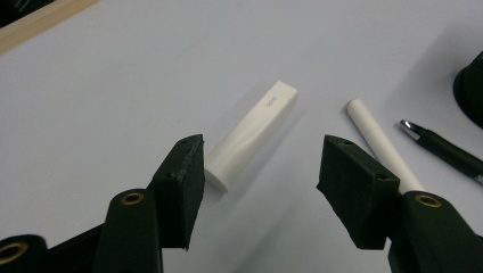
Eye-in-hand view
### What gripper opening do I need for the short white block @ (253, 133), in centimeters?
2.3 centimeters.

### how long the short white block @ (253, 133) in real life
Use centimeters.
9.1 centimeters.

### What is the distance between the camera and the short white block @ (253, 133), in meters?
0.165 meters.

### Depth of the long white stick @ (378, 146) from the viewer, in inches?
6.6 inches.

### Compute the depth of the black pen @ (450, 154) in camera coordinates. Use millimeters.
161 millimeters.

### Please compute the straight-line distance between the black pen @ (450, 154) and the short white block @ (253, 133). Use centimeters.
13.0 centimeters.

